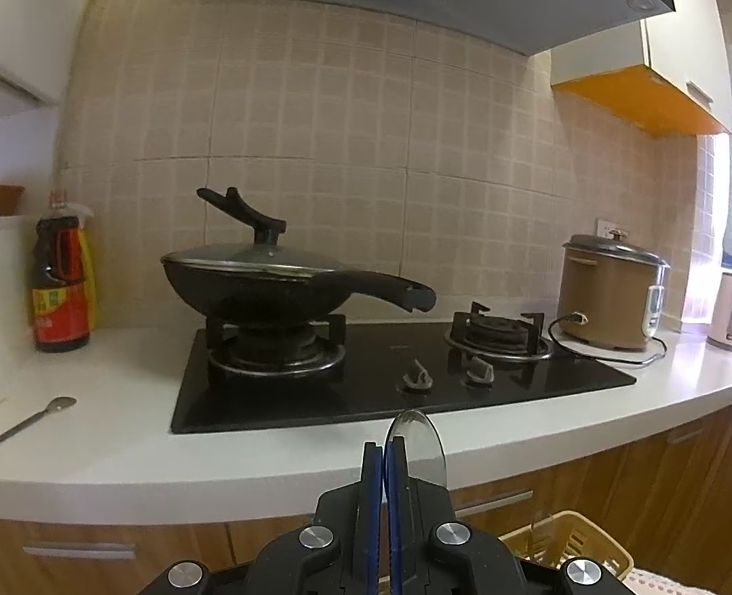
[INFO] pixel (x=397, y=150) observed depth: 93 cm
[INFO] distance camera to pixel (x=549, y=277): 113 cm
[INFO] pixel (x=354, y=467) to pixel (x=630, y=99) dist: 121 cm
